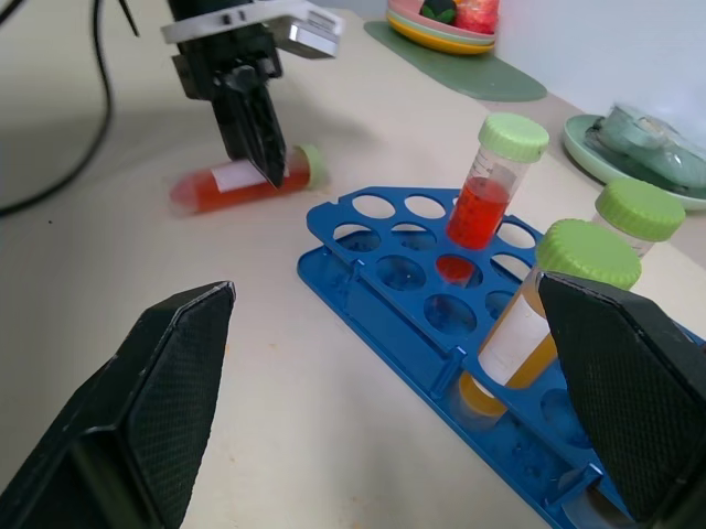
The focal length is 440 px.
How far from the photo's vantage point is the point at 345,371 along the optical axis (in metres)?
0.237

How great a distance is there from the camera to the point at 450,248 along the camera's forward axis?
0.262 m

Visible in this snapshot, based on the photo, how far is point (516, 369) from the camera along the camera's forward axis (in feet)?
0.592

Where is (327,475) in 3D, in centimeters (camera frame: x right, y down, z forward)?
(-0.9, 9.5, 19.4)

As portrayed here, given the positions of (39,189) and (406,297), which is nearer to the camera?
(406,297)

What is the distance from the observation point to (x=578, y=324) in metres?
0.084

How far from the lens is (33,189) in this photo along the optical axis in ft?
0.942

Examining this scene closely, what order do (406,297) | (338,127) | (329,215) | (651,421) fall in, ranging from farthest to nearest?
(338,127) > (329,215) > (406,297) > (651,421)

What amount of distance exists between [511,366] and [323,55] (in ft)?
0.733

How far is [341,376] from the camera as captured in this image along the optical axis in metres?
0.234

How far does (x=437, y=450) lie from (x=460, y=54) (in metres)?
0.656

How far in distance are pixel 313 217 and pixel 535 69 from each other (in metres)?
0.571

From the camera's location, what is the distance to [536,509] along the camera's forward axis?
7.82 inches

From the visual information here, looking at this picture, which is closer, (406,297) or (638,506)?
(638,506)

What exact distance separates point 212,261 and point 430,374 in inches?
5.92

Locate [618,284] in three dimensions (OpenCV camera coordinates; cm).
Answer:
(8.8, 0.7, 14.2)

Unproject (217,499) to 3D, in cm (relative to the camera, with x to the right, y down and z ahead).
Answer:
(-5.4, 9.8, 17.9)

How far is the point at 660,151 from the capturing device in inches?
17.01

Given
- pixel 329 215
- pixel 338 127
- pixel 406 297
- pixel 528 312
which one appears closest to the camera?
pixel 528 312

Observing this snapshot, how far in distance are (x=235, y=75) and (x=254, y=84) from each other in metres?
0.012

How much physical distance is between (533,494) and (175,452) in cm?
18.9

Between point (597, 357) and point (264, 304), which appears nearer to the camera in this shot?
point (597, 357)

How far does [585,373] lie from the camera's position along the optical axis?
81mm
